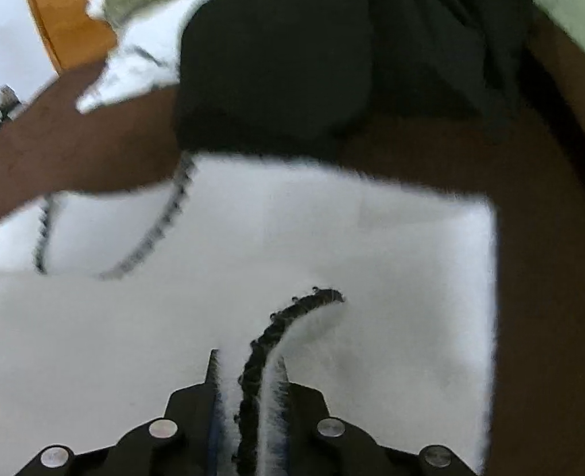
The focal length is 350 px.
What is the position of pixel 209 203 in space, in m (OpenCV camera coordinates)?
(-0.054, -0.023, 0.226)

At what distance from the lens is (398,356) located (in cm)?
14.0

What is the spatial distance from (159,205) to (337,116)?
146mm

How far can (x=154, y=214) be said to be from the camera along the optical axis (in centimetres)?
24.9

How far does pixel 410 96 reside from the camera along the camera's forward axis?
261 mm

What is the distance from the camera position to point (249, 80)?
0.794ft

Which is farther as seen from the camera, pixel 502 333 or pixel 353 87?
pixel 353 87

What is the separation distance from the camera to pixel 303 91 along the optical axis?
23.3cm

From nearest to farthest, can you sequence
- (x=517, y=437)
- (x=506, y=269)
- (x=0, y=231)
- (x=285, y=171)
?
(x=517, y=437) → (x=506, y=269) → (x=285, y=171) → (x=0, y=231)

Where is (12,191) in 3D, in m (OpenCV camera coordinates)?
(-0.353, -0.069, 0.347)

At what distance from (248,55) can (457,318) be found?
0.740 feet

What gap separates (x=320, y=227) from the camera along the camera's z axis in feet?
0.640

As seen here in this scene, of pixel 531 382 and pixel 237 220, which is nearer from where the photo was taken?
pixel 531 382

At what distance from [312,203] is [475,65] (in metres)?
0.194

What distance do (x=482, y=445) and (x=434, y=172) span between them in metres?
0.181

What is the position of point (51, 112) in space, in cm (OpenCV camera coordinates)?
(-41.9, -24.0, 50.1)

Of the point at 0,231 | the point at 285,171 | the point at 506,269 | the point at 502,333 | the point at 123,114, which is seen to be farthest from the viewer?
the point at 123,114

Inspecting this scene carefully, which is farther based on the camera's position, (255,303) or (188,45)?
(188,45)

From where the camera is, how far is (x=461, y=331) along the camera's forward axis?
0.470 ft

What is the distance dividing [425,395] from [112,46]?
0.865 m

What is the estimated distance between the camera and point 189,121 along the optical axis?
271mm

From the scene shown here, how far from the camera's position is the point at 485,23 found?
0.233m

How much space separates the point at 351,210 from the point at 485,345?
10.1 centimetres
